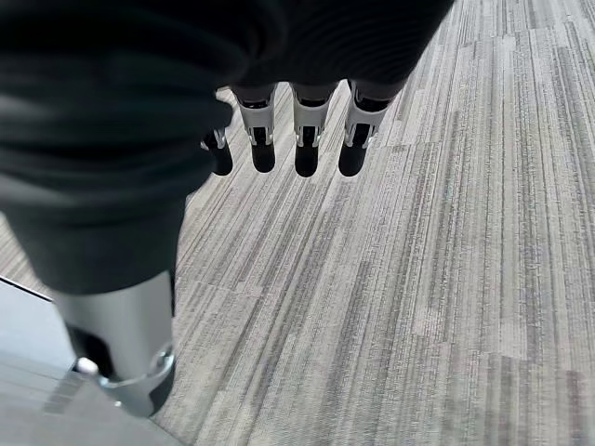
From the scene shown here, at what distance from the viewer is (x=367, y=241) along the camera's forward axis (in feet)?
1.838

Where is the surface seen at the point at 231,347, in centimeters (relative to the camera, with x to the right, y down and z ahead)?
(-9.7, 20.7, 55.3)

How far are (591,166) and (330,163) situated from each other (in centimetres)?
47.0

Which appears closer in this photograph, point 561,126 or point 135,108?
point 135,108

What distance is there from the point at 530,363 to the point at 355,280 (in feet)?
0.827

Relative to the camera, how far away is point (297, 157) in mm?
174

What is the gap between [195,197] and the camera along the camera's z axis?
3.051 ft

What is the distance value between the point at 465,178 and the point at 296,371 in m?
0.462

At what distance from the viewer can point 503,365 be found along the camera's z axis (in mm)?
372

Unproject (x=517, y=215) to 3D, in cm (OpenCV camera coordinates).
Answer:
(37.4, -3.5, 47.1)

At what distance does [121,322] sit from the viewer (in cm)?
6.1

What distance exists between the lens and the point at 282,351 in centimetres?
50.7

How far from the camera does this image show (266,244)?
66.9 cm

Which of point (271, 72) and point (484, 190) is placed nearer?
point (271, 72)

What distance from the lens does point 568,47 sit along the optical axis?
0.622m

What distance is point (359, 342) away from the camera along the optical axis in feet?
1.511

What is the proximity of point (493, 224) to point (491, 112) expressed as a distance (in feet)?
0.948

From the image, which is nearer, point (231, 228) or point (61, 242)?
point (61, 242)

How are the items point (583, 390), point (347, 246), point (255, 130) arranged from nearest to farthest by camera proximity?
point (255, 130) → point (583, 390) → point (347, 246)

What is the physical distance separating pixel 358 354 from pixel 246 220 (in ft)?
1.395

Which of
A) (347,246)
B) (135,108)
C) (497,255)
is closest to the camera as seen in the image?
(135,108)

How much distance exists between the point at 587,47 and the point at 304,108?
861mm

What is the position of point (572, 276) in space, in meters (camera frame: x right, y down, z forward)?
(0.387, 0.053, 0.391)
